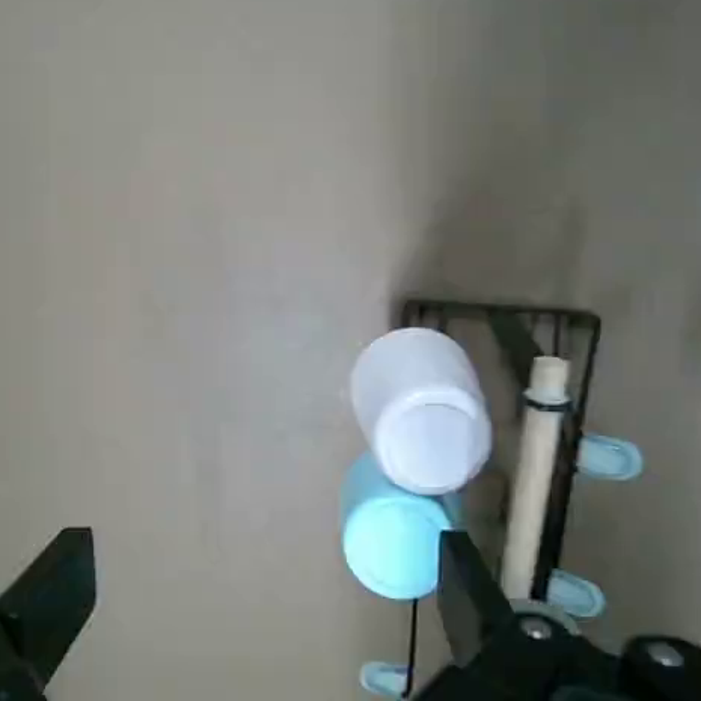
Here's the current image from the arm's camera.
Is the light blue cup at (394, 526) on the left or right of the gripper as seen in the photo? right
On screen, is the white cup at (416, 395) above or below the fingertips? Above.
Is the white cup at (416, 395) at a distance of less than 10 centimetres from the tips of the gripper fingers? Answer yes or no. No.
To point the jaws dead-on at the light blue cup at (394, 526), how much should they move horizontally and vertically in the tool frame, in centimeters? right by 5.3, then down by 5.6
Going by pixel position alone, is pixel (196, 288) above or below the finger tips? Above.
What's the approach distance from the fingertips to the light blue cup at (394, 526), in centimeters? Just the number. 13.1
